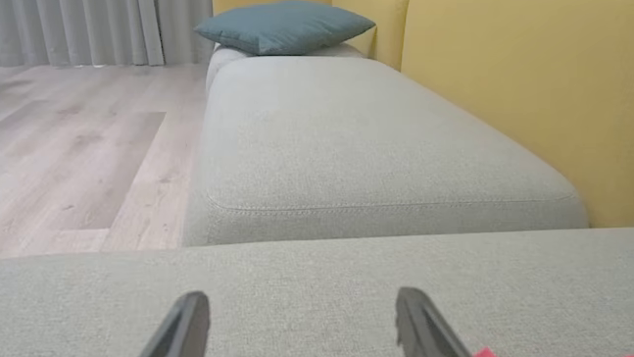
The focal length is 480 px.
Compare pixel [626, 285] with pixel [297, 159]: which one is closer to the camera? pixel [626, 285]
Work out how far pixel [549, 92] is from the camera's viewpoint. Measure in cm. 85.3
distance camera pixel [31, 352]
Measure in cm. 28.8
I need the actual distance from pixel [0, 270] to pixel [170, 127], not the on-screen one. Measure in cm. 181.0
